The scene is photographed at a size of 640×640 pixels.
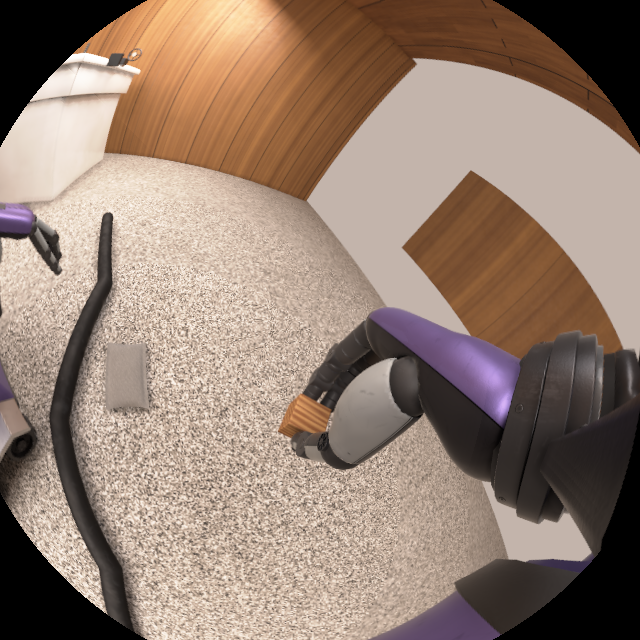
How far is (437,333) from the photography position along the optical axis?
11.7cm

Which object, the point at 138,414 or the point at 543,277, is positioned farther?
the point at 543,277

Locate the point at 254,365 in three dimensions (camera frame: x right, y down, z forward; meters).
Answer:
(-0.243, 0.169, 0.776)

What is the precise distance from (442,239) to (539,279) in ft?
7.38

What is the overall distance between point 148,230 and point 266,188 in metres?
1.79

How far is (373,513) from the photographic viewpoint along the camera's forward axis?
590 millimetres

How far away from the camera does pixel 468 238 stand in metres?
3.56

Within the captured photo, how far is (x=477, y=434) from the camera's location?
6.4 cm

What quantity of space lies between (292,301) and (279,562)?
1.13 m

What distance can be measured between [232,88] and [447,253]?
459.3 cm

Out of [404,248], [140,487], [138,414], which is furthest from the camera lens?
[404,248]

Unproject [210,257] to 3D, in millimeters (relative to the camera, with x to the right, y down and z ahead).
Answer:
(-561, -320, 995)

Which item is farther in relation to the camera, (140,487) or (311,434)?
(140,487)

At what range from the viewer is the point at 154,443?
40.9cm

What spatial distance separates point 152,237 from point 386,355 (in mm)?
1210

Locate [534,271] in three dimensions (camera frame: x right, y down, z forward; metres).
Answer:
(3.903, -0.882, 2.550)

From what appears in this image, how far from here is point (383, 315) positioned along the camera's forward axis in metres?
0.18

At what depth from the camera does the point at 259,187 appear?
2.13 metres

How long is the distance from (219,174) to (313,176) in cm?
118.6

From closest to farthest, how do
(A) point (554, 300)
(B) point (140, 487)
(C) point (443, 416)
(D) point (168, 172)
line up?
(C) point (443, 416)
(B) point (140, 487)
(D) point (168, 172)
(A) point (554, 300)

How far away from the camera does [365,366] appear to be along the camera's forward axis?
273 millimetres

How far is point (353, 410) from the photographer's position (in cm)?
12.9

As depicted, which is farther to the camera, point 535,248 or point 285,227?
point 535,248
